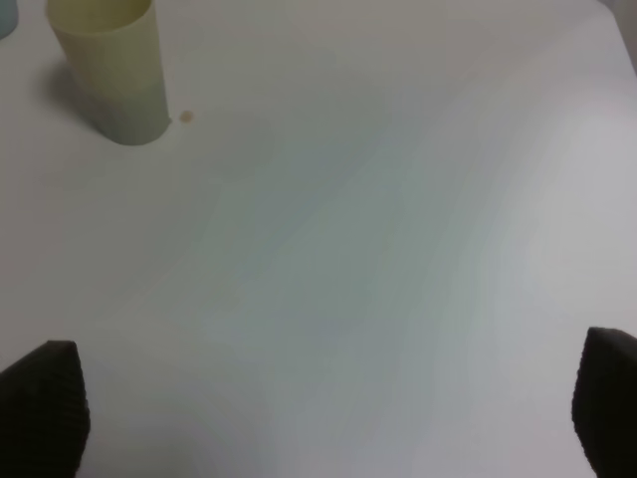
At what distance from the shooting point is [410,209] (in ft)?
1.541

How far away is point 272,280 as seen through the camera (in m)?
0.418

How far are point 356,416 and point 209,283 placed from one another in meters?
0.132

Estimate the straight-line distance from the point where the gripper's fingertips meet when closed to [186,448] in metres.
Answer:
0.252

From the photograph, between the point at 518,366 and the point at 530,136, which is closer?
the point at 518,366

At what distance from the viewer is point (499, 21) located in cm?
63.9

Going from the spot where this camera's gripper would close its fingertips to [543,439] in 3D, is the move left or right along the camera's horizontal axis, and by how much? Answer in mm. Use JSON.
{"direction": "right", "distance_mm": 132}

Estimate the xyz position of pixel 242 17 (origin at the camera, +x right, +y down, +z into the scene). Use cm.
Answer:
(-7.7, -21.8, 59.8)

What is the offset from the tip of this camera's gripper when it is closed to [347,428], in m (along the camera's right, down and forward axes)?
(0.014, 0.082, 0.239)

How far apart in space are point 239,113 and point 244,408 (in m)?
0.261

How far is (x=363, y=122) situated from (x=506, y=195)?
0.135 metres

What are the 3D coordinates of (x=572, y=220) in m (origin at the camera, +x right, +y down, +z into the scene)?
(0.197, -0.015, 0.479)

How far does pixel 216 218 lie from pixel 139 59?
0.120 meters

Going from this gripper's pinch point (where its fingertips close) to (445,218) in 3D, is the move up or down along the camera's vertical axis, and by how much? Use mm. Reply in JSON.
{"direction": "up", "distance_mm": 46}

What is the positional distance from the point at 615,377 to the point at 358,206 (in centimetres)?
36.1

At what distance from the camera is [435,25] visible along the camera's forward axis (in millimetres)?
623

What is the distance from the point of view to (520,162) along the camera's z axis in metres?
0.513

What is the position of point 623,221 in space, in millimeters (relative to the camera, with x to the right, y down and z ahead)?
(239, -14, 483)

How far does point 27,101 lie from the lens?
1.644ft

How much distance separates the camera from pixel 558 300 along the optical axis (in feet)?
1.413

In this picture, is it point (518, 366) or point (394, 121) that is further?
point (394, 121)

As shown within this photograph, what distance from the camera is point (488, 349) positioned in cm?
40.1

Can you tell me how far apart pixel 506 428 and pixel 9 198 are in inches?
14.59

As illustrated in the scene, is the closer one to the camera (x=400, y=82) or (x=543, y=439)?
(x=543, y=439)

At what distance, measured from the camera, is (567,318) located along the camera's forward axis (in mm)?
422
